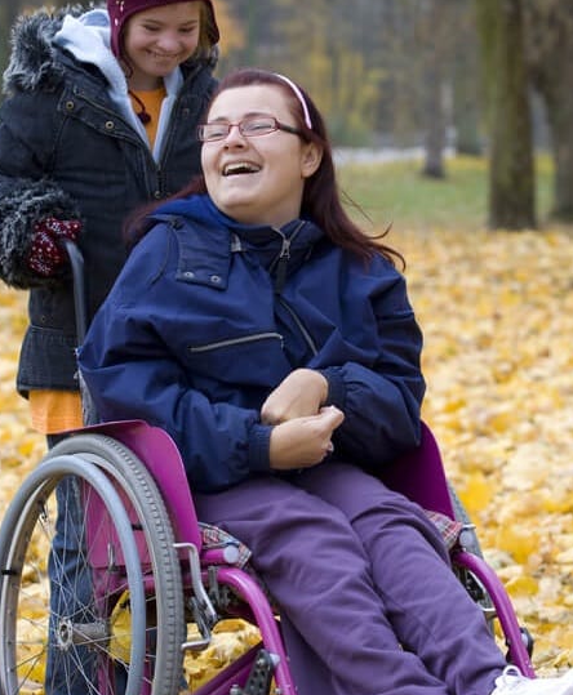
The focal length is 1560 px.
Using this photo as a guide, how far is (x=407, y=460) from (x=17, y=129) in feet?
3.63

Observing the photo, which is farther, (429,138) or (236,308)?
(429,138)

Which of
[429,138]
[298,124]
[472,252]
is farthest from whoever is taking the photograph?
[429,138]

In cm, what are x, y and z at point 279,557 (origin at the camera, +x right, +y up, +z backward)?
(-1, -37, -272)

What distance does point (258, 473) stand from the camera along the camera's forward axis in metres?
2.89

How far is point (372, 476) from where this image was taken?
303cm

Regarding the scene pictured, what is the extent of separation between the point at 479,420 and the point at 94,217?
3847mm

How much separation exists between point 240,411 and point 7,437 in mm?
3901

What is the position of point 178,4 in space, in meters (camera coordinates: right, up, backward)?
(-0.23, 0.73, -3.34)

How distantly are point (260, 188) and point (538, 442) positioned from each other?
3.70 meters

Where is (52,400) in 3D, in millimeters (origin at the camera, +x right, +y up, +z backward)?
(-523, -118, -3480)

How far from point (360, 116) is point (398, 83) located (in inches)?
316

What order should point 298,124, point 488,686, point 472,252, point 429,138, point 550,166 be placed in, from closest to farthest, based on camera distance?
point 488,686 → point 298,124 → point 472,252 → point 429,138 → point 550,166

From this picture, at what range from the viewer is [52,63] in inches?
133

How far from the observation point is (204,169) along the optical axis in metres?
3.12

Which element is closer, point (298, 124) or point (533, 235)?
point (298, 124)

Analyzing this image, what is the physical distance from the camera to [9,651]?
10.5ft

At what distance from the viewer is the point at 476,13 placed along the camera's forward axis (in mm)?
15845

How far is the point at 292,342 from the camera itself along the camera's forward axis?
119 inches

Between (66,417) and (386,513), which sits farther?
(66,417)

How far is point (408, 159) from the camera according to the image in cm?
3923

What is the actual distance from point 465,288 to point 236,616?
29.9 feet

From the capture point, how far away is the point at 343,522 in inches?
110
